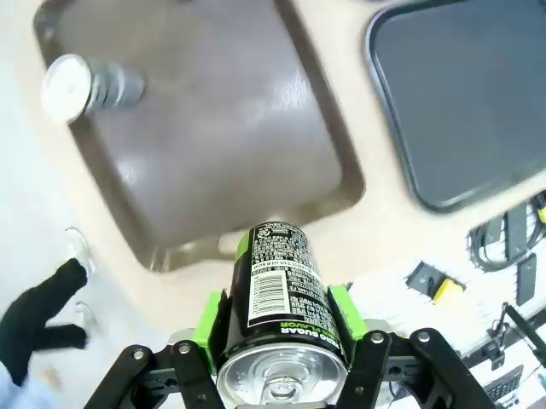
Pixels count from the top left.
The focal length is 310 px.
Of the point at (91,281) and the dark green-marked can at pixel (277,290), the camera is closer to the dark green-marked can at pixel (277,290).
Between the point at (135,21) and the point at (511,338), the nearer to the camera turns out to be the point at (135,21).
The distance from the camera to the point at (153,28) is 10.6 inches.
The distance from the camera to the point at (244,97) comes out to 12.0 inches.
